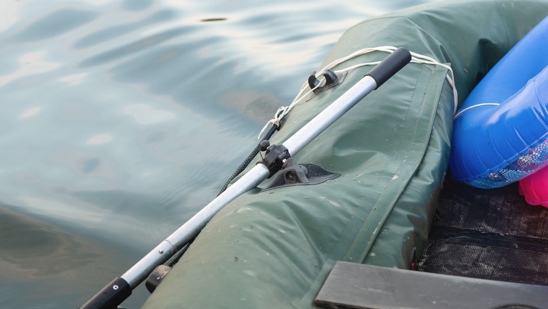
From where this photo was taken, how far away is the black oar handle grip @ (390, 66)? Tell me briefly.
Roughly 1.47 m.
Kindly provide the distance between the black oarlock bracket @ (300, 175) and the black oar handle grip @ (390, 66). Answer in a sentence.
I get 0.40 m.
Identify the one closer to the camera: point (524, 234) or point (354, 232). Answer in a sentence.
The nearer one is point (354, 232).
